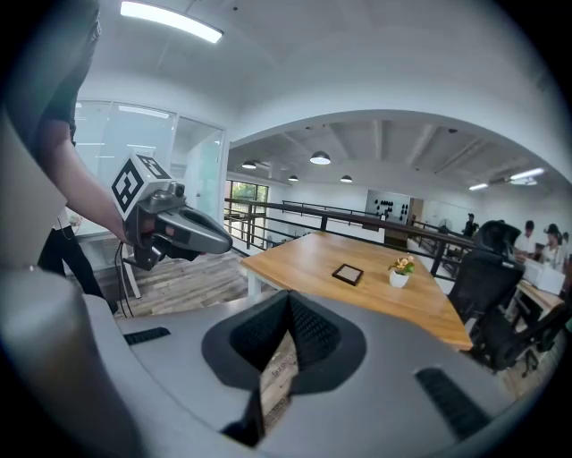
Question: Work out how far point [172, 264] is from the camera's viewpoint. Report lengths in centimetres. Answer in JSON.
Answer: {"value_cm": 164.6}

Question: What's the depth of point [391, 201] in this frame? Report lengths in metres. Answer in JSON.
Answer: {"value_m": 5.411}

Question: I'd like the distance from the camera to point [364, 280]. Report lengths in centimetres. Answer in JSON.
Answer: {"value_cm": 54.9}

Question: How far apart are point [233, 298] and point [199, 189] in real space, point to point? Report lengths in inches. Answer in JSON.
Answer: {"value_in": 101.3}

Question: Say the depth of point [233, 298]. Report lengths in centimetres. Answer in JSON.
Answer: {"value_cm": 130.8}

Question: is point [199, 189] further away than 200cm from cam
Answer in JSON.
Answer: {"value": true}

